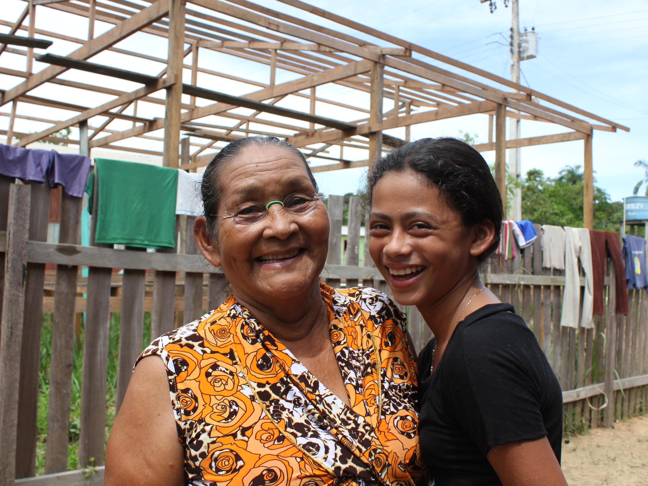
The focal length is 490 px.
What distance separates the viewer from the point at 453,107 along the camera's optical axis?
22.2 feet

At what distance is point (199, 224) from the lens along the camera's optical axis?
175cm

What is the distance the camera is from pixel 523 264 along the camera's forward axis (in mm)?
5812

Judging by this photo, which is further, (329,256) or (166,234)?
(329,256)

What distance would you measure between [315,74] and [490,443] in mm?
5700

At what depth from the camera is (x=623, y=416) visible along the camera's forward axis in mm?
6992

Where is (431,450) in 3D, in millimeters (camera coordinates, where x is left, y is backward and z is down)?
(-325, -1494, 627)

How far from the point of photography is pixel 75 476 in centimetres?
322

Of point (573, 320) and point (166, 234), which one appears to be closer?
point (166, 234)

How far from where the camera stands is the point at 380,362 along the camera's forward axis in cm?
167

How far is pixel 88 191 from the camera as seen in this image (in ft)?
10.8

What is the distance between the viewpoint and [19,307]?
116 inches

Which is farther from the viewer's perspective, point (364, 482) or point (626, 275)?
point (626, 275)

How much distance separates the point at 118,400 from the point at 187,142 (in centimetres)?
758

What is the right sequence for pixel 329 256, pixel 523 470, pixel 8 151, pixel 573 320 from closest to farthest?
pixel 523 470, pixel 8 151, pixel 329 256, pixel 573 320

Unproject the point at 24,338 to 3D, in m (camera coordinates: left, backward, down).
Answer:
(1.85, -3.05, 0.59)

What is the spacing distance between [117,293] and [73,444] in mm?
2134

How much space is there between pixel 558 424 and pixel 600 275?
5699 mm

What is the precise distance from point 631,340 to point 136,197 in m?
7.05

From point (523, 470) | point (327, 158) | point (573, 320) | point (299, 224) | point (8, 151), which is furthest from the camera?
point (327, 158)

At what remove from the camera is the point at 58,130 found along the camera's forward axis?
8.41m

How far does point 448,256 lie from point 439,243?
6cm

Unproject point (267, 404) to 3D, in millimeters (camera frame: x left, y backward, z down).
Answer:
(156, -1360, 445)
